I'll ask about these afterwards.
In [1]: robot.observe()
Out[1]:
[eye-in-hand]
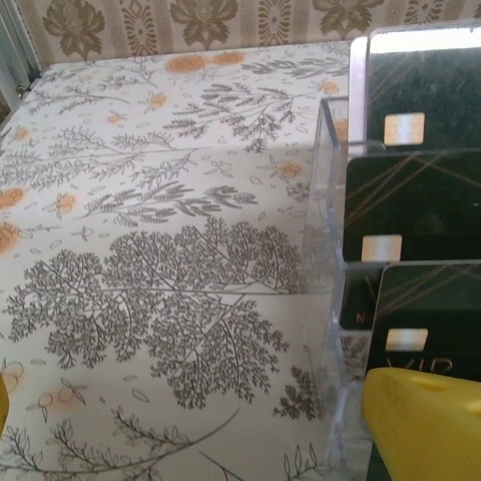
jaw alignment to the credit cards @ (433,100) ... 6.8 centimeters to the right and 6.0 centimeters up
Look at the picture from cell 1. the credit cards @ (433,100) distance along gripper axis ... 4.9 centimeters
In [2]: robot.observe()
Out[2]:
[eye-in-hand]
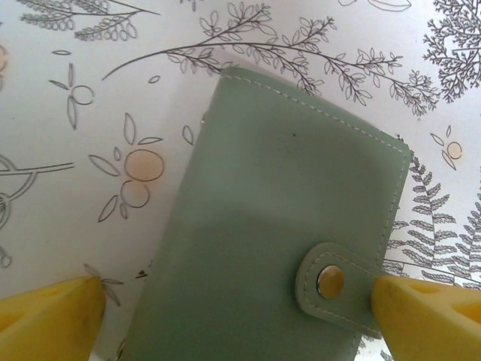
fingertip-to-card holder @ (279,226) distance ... 2.3 centimeters
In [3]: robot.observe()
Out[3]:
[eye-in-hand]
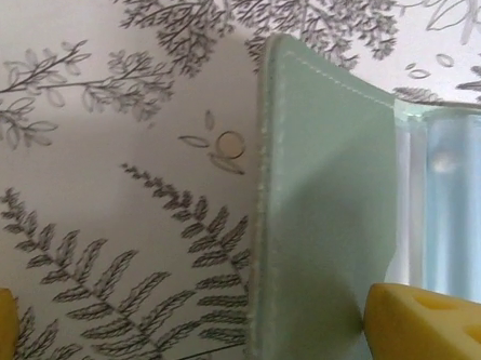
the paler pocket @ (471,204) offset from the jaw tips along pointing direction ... 3.1 centimeters
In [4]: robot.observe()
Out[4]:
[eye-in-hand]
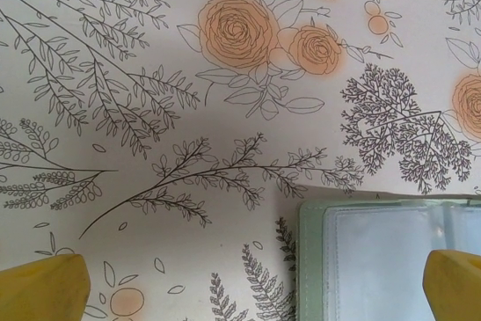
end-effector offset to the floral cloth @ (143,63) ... 5.0 centimeters to the left, 3.7 centimeters up and 8.3 centimeters forward
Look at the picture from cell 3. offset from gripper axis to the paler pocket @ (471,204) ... 8.1 centimeters to the right and 0.6 centimeters up
